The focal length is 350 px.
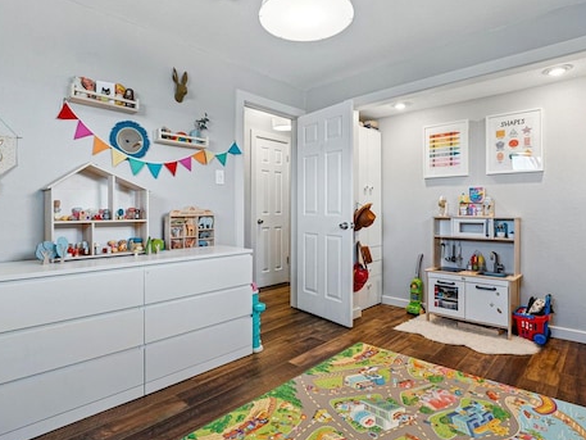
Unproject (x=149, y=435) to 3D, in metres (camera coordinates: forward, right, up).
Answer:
(1.84, -0.76, -1.13)

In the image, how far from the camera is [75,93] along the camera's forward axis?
2.30m

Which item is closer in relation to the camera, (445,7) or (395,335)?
(445,7)

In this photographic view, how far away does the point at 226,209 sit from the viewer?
10.9ft

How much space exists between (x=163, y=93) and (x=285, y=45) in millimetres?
1126

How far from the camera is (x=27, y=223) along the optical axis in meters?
2.19

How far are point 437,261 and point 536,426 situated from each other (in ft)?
7.32

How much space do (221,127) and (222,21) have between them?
91 cm

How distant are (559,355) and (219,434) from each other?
2.74 m

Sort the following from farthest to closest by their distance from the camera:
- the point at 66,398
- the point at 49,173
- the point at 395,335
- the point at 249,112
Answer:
the point at 249,112
the point at 395,335
the point at 49,173
the point at 66,398

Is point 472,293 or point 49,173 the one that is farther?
point 472,293

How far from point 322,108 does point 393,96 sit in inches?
35.4

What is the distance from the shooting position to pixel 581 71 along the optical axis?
306 cm

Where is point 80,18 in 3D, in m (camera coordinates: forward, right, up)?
(2.39, -1.48, 1.40)

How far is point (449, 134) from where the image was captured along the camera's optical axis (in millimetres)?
3962

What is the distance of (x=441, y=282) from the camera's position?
3589 mm

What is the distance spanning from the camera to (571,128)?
3.24m

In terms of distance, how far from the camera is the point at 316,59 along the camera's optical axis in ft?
10.9

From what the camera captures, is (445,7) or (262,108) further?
(262,108)

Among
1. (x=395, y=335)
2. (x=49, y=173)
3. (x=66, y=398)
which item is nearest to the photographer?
(x=66, y=398)

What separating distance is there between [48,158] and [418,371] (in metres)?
2.94

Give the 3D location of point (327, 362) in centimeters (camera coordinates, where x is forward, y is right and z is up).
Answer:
(271, 27, -110)
